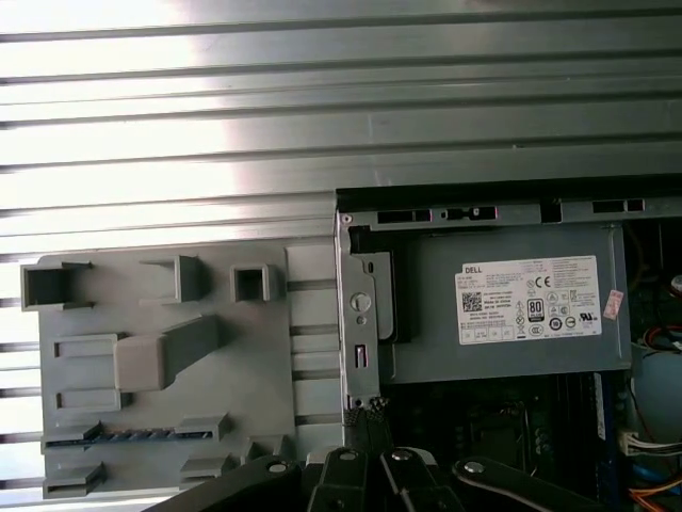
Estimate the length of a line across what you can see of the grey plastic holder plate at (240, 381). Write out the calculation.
True span ≈ 21.7 cm
Edges: (42, 374), (290, 361)
Span in pixels = √((290 − 42)² + (374 − 361)²) = 248 px
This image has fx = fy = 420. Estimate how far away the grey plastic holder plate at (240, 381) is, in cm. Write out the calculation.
Distance = focal length × true span / span in pixels = 420 × 21.7 / 248 = 36.8 cm
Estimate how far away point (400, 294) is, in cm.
21.2
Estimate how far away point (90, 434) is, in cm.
35.0
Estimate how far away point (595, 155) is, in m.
0.39
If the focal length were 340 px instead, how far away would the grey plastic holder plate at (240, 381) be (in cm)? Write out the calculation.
Distance = focal length × true span / span in pixels = 340 × 21.7 / 248 = 29.8 cm
